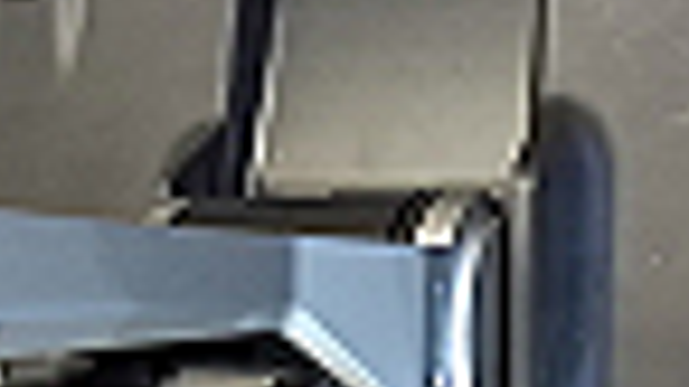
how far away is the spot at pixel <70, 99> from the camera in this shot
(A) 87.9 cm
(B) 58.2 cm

B

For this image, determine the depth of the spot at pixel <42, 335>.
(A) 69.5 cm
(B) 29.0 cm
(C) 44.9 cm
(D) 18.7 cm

D

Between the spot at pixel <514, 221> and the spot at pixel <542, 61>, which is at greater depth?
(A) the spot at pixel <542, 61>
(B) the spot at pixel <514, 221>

A

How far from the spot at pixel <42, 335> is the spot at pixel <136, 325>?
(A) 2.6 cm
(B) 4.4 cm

A

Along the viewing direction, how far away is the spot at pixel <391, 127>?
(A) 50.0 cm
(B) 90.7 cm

A

